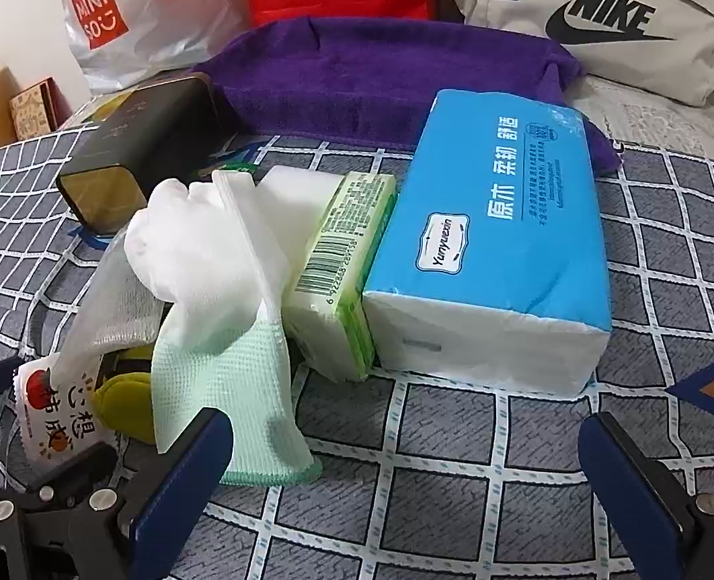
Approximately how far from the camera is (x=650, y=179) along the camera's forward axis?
22.8 cm

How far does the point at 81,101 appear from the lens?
2.201 feet

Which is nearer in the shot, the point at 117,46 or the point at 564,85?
the point at 564,85

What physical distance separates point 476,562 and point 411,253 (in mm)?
115

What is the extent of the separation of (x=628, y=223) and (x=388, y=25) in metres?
0.331

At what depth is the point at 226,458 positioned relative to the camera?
0.341ft

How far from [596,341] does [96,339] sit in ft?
0.669

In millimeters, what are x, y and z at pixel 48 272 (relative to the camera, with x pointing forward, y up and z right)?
(251, 14, -237)

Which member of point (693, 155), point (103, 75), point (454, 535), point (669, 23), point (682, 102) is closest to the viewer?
point (454, 535)

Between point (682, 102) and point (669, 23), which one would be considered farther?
point (682, 102)

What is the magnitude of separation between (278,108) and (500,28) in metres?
0.257

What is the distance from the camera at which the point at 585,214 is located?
0.143 m

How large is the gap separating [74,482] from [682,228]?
1.184 feet

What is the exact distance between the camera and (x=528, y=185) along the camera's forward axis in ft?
0.507

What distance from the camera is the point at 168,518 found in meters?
0.071

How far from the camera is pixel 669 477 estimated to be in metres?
0.062

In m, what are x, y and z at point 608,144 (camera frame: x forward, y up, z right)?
(0.240, 0.105, 0.175)

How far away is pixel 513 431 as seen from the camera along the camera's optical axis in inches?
5.90

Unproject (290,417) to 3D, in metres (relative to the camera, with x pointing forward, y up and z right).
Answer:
(0.131, -0.042, -0.022)

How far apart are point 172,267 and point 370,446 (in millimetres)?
102

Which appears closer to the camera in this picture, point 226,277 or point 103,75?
point 226,277

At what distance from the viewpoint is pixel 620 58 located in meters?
0.314

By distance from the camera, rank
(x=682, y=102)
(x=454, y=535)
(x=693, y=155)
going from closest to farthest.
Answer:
(x=454, y=535) → (x=693, y=155) → (x=682, y=102)
